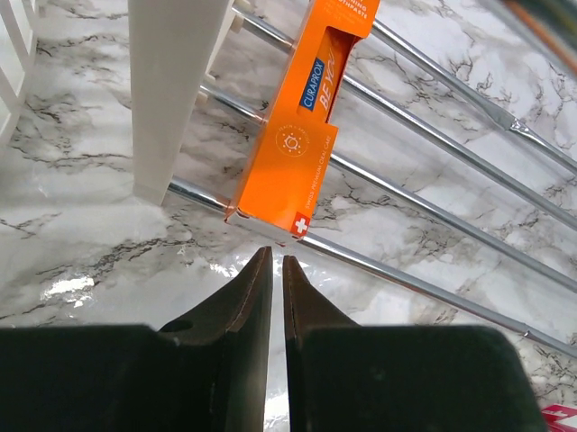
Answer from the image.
Question: Is point (443, 213) set back farther from the camera than point (326, 202)? Answer yes or no.
Answer: Yes.

Question: Is point (263, 84) set back farther from the camera than point (105, 135)? Answer yes or no.
Answer: Yes.

Question: what's the real distance point (68, 323) to point (105, 135)
(in millimeters) Digits only.
Answer: 102

Question: So how far away from us is point (114, 266) in this picture (millimeters)? Digits only.
Answer: 188

Question: What distance is point (61, 60) from the camera at (millimeters)? Digits only.
Answer: 193

Question: How far away does point (68, 323) sit from the point where this was shot (millimeters)? Digits only.
Answer: 175

